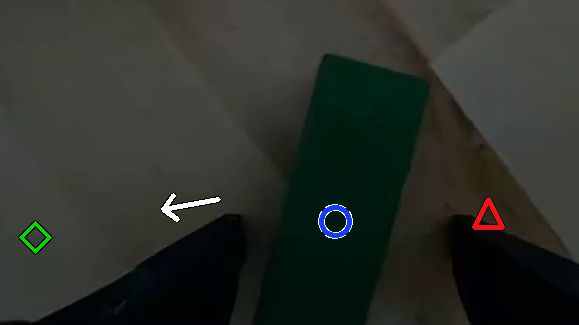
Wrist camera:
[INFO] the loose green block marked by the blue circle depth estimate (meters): 0.090
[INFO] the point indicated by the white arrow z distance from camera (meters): 0.102
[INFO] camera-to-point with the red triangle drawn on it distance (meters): 0.100
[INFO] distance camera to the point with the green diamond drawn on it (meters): 0.104
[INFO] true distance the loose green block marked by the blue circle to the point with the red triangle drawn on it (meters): 0.039
